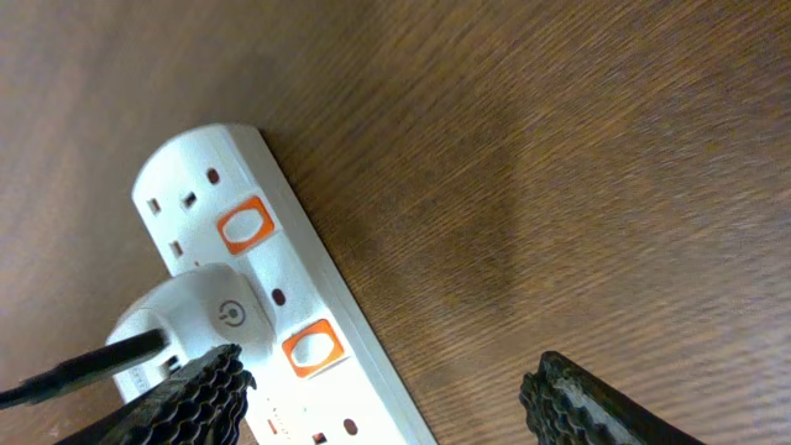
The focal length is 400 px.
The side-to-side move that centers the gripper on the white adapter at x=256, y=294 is 5 cm left.
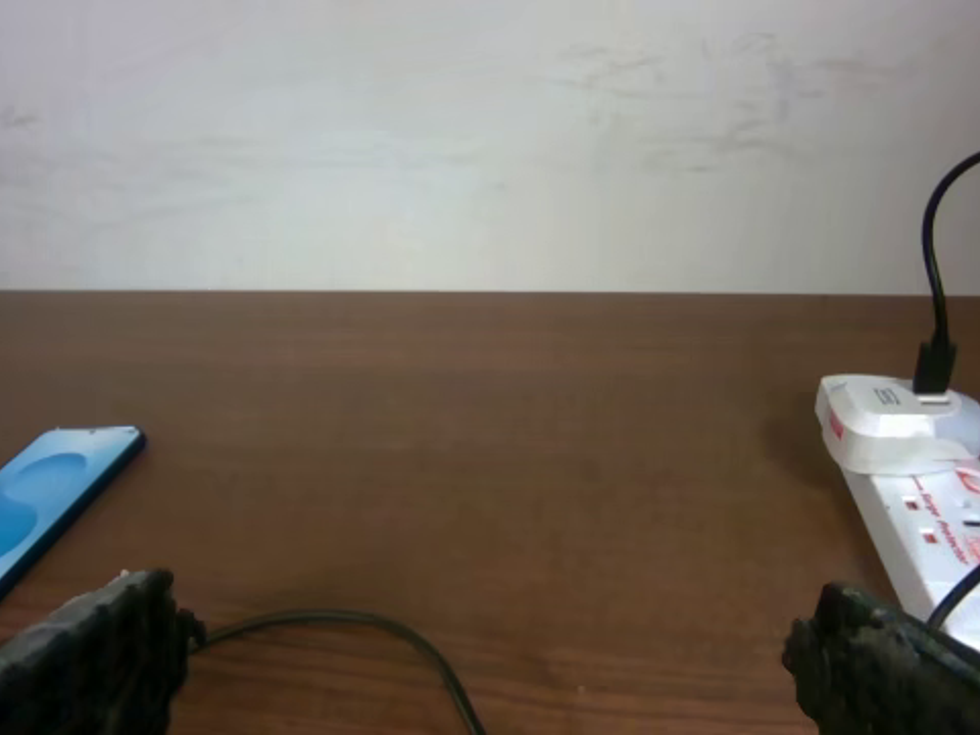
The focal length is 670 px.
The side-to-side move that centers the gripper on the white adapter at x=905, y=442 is 20 cm right.
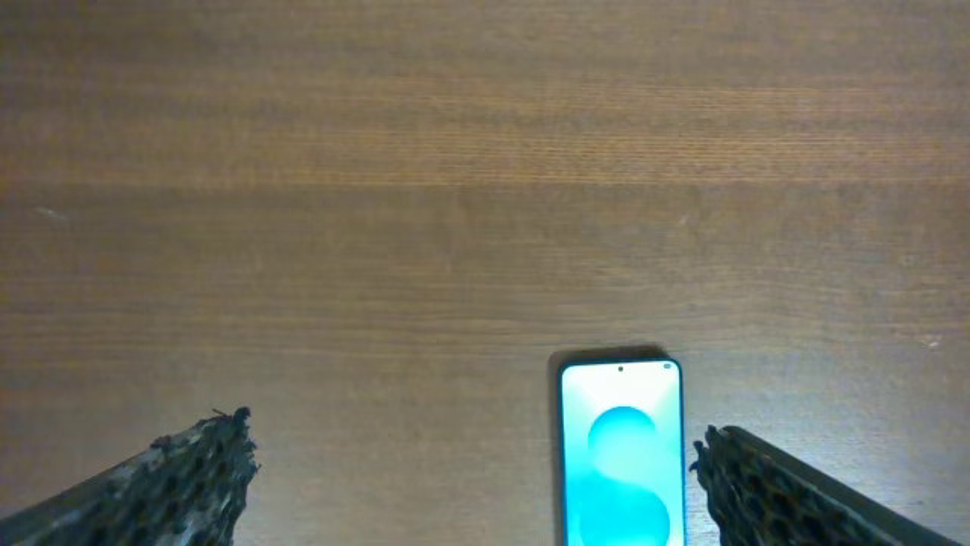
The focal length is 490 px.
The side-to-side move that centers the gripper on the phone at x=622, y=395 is 8 cm right.
